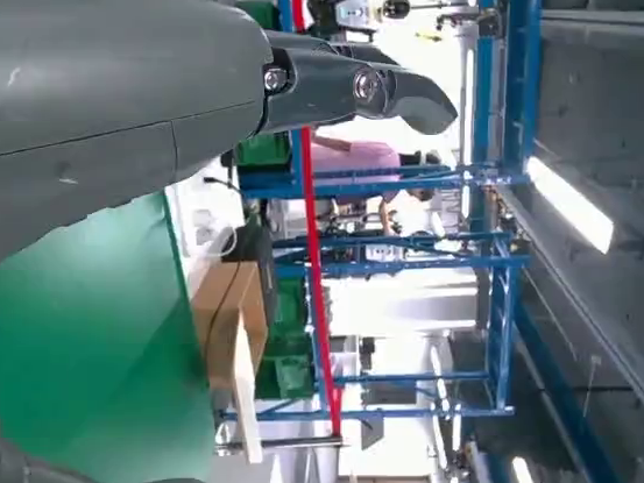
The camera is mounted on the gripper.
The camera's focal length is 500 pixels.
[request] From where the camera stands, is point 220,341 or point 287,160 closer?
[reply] point 220,341
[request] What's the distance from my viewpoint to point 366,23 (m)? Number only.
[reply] 3.29
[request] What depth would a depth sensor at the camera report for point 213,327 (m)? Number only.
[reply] 1.03
